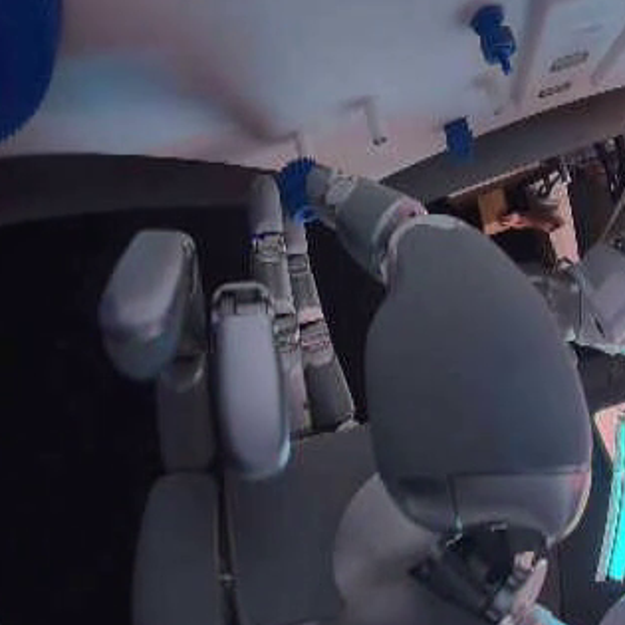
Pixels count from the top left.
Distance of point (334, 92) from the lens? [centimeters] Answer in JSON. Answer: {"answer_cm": 10.6}
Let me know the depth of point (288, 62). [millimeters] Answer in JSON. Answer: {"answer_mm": 81}
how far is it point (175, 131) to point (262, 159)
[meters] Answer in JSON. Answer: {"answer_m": 0.064}
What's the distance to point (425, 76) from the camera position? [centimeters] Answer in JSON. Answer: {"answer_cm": 10.3}
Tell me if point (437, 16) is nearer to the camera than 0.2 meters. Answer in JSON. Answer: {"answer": true}
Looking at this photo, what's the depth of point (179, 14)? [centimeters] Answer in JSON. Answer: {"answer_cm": 5.0}
